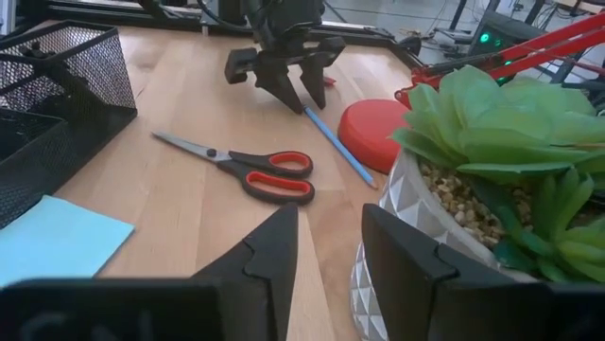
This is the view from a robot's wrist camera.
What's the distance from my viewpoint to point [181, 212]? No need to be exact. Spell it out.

two hundred fifty-nine millimetres

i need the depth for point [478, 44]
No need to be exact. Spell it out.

three thousand seven hundred forty-two millimetres

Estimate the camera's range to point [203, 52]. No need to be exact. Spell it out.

five hundred sixty-eight millimetres

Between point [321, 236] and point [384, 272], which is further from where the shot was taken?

point [321, 236]

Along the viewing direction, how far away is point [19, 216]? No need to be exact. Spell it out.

two hundred twenty-five millimetres

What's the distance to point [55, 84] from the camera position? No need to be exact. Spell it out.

two hundred sixty-three millimetres

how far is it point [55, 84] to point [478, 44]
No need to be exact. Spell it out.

four thousand four hundred ninety-two millimetres

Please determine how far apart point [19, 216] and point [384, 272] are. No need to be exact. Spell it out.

two hundred seventy-four millimetres

